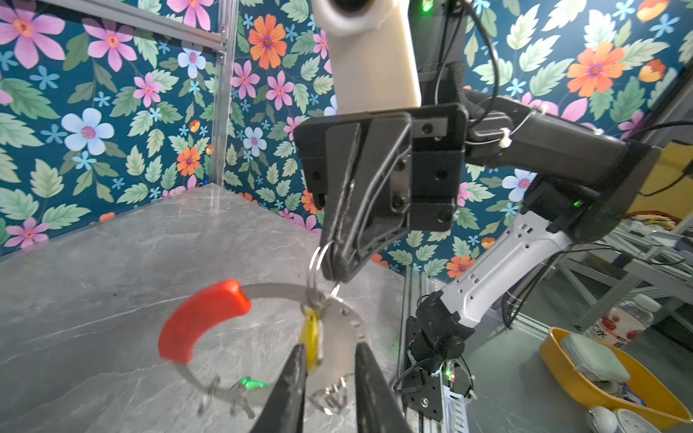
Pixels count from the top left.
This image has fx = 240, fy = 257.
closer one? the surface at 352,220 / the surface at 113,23 the surface at 352,220
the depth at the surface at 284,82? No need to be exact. about 70 cm
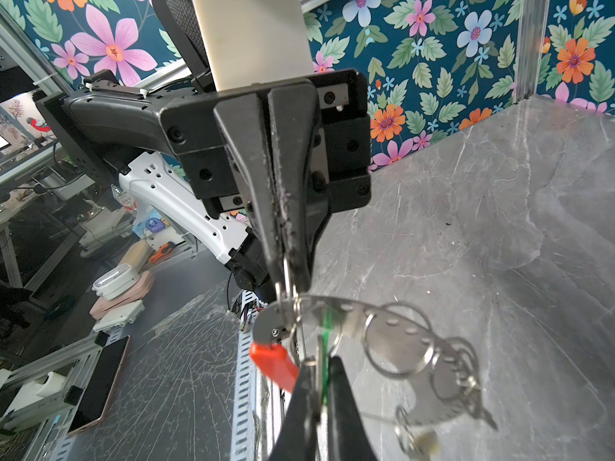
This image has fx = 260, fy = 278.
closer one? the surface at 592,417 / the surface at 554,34 the surface at 592,417
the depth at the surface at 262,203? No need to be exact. about 8 cm
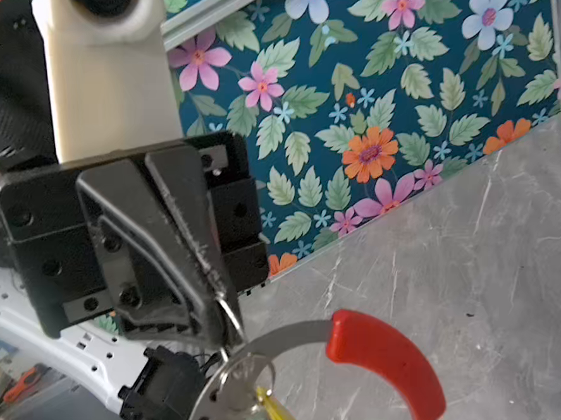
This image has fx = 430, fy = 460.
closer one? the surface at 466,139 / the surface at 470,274 the surface at 470,274
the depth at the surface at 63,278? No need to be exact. about 17 cm
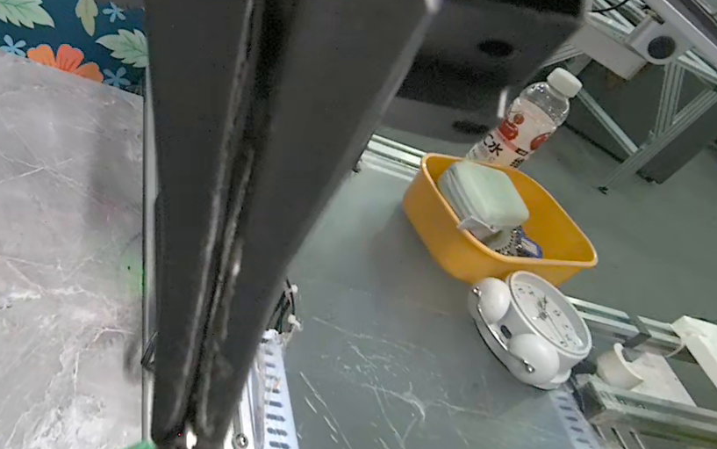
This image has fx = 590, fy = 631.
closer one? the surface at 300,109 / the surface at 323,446 the surface at 300,109
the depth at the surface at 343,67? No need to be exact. about 9 cm
